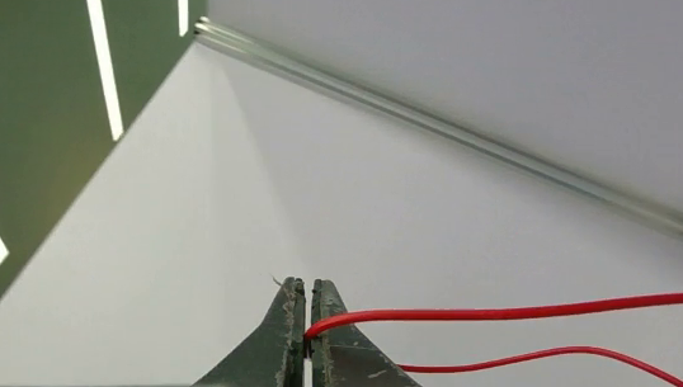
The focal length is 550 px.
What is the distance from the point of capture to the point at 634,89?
79.3 centimetres

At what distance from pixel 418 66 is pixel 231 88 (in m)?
0.306

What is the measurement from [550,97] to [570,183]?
0.545ft

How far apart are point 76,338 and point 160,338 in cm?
9.9

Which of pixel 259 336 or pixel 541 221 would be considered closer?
pixel 259 336

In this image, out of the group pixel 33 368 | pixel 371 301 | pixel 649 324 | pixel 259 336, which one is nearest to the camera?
pixel 259 336

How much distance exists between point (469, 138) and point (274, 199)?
1.161 feet

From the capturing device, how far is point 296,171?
85.0cm

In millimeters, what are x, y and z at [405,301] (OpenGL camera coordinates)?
(89, -152, -770)

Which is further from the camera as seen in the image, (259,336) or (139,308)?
(139,308)

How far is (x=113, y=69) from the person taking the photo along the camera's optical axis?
253.8cm

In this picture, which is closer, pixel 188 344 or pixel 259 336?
pixel 259 336

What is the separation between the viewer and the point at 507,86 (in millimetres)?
857

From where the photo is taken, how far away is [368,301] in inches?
29.82

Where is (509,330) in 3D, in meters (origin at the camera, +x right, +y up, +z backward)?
(0.238, -0.195, -0.780)

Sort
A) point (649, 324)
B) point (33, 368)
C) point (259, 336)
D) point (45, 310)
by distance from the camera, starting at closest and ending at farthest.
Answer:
1. point (259, 336)
2. point (33, 368)
3. point (45, 310)
4. point (649, 324)

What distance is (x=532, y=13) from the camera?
2.491 feet

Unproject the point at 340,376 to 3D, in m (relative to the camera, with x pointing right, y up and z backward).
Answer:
(0.000, -0.028, -0.083)

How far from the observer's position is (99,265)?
69.7cm

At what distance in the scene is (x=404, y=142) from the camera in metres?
0.932

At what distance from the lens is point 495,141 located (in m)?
0.945

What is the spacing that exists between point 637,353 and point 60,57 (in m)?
2.094

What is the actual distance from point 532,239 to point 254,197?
440 mm
